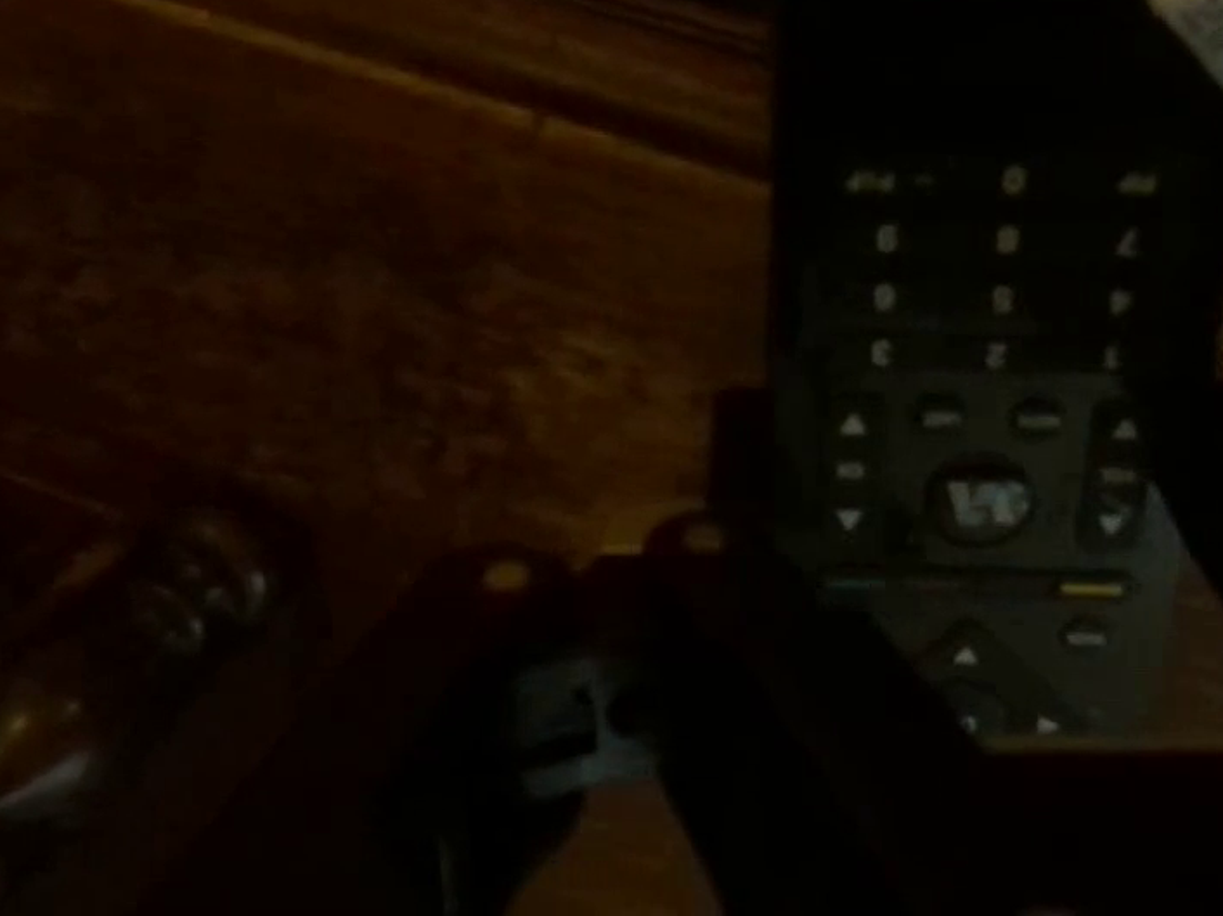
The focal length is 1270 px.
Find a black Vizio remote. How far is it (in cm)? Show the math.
Location: (1019, 64)
Opposite edges: (770, 319), (1214, 339)
Apparent size = √((1214 − 770)² + (339 − 319)²) = 444 px
Real size ≈ 5.3 cm
Distance = focal length × real size / apparent size = 1270 × 5.3 / 444 = 15.2 cm
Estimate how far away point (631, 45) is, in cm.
17.7
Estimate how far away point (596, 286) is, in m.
0.191
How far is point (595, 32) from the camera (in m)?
0.178
